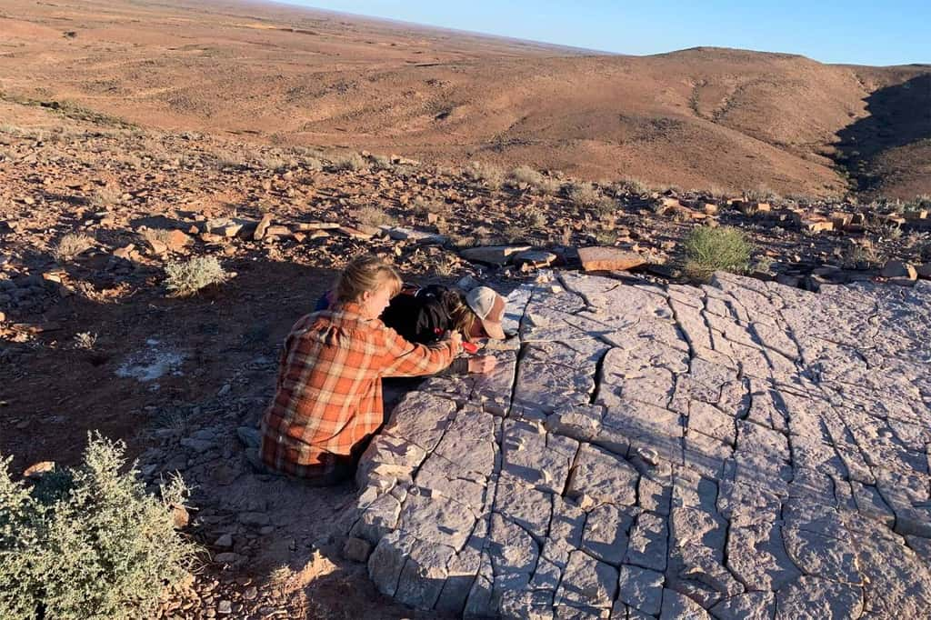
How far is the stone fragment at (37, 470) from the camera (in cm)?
367.6
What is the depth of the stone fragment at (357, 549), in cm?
315.2
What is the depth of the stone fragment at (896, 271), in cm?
666.0
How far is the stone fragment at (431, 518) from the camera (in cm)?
321.1
